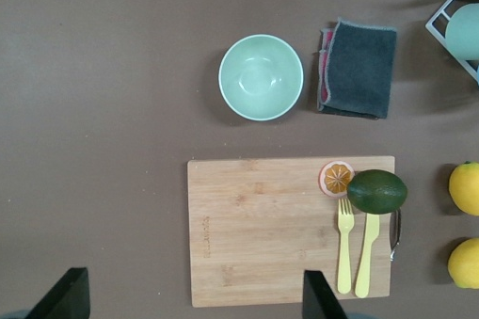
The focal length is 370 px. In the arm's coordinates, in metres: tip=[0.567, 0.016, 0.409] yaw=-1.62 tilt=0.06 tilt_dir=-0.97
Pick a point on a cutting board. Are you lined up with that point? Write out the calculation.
Cutting board: at (287, 231)
Going straight down, the gripper lands at: (201, 165)
Error right in the image ≈ 0.134 m
Error up in the image ≈ -0.108 m
Image right, in the arm's axes = (cos(yaw), sin(yaw)) = (cos(-1.62), sin(-1.62)) = (-0.049, -0.999)
Image up, in the arm's axes = (-sin(yaw), cos(yaw)) = (0.999, -0.049)
Move = error right × image right + error up × image up = 0.134 × (-0.049, -0.999) + (-0.108) × (0.999, -0.049) = (-0.114, -0.129) m
New position = tip + move = (0.567, 0.016) + (-0.114, -0.129) = (0.453, -0.113) m
Length of the move = √((-0.114)² + (-0.129)²) = 0.172 m
Lined up (within 0.02 m)? 0.172 ≥ 0.02, so no
